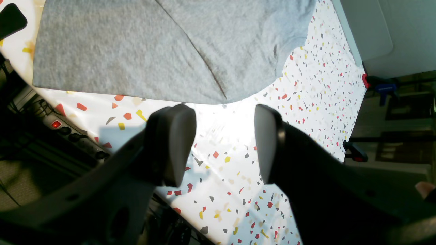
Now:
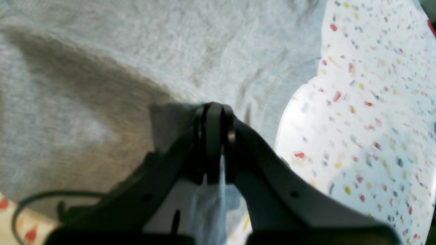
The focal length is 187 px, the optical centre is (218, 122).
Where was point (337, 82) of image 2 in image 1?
[286, 88]
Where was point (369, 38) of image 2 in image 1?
[310, 72]
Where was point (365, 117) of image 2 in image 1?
[297, 114]
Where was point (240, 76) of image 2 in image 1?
[236, 62]
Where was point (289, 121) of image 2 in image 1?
[255, 97]
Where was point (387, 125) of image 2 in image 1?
[309, 125]
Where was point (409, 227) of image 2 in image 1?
hidden
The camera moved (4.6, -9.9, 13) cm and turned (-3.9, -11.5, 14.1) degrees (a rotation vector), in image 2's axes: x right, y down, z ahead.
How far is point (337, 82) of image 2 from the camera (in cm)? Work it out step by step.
In image 1: (286, 88)
Lens distortion: small
With the camera's turn undone = (286, 88) rotated by (3.9, 11.5, -14.1) degrees = (320, 48)
Parallax in y = 48 - 82 = -34 px
Pixels from centre = 48 - 122 = -74 px
Depth = (focal length * move down - pixels from centre * move ahead) / parallax = (187 * (-9.9) - (-74) * 13) / (-34) = (-1851.3 - (-962)) / (-34) = -889.3 / (-34) = 26.2 cm
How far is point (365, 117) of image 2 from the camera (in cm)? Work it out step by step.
In image 1: (297, 114)
Lens distortion: small
With the camera's turn undone = (297, 114) rotated by (3.9, 11.5, -14.1) degrees = (340, 73)
Parallax in y = 73 - 117 = -44 px
Pixels from centre = 73 - 122 = -49 px
Depth = (focal length * move down - pixels from centre * move ahead) / parallax = (187 * (-9.9) - (-49) * 13) / (-44) = (-1851.3 - (-637)) / (-44) = -1214.3 / (-44) = 27.6 cm
